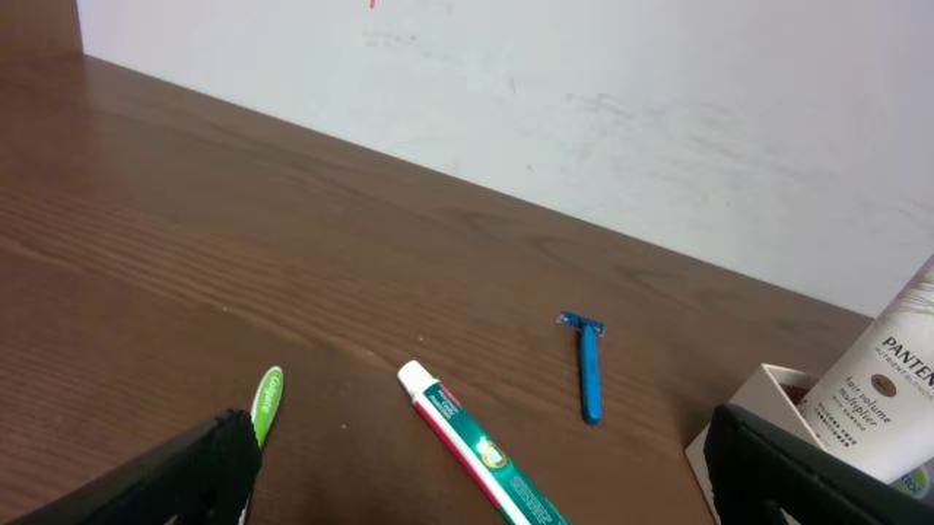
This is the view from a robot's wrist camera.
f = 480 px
From the tube at (511, 490), is the gripper toward the right or left edge of the image? -> left
To get to the tube at (511, 490) in this view, which way must the green toothbrush at (267, 398) slide, left or right? -> right
Given that the green toothbrush at (267, 398) won't move, must the blue razor at (591, 327) go left or right to reach it? -> left
Should the blue razor at (591, 327) go down or up in the frame in order to reach the tube at (511, 490)? -> down
